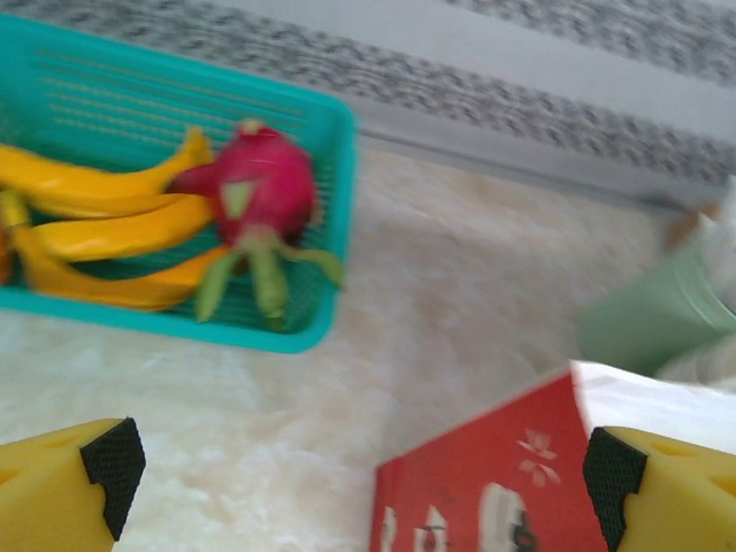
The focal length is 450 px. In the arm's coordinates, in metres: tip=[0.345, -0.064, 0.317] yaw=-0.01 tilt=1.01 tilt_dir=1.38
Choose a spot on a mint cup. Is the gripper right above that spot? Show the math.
Mint cup: pixel (665, 315)
Spot straight below the gripper: (256, 515)
Gap right in the picture ≈ 0.331 m
Gap up in the picture ≈ 0.159 m
Picture right, in the arm's axes = (cos(yaw), sin(yaw)) = (cos(-0.01), sin(-0.01)) = (1.000, -0.010)
Picture up, in the arm's axes = (-sin(yaw), cos(yaw)) = (0.010, 1.000)
Move = gap right * picture right + gap up * picture up = 0.331 * (1.000, -0.010) + 0.159 * (0.010, 1.000) = (0.333, 0.156) m
Target = tip + move = (0.345, -0.064) + (0.333, 0.156) = (0.678, 0.092) m
Distance to move = sqrt(0.333^2 + 0.156^2) = 0.368 m
Lined up (within 0.02 m)? 0.368 >= 0.02, so no
